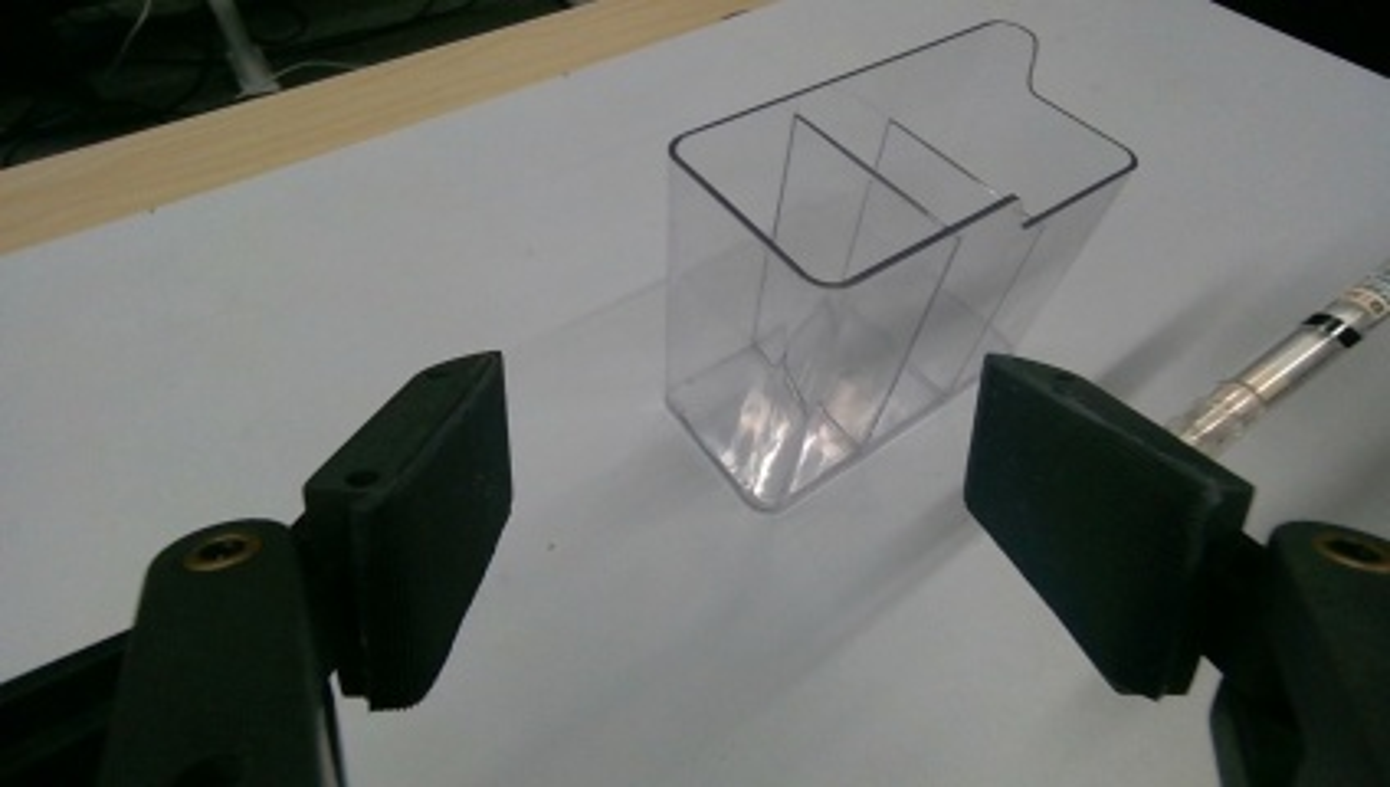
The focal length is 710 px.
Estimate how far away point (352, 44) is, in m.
1.62
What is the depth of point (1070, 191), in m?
0.22
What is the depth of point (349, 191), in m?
0.31
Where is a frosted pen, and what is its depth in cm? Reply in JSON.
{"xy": [1224, 414], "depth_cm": 16.7}
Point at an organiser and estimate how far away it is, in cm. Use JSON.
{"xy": [890, 201], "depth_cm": 18.9}
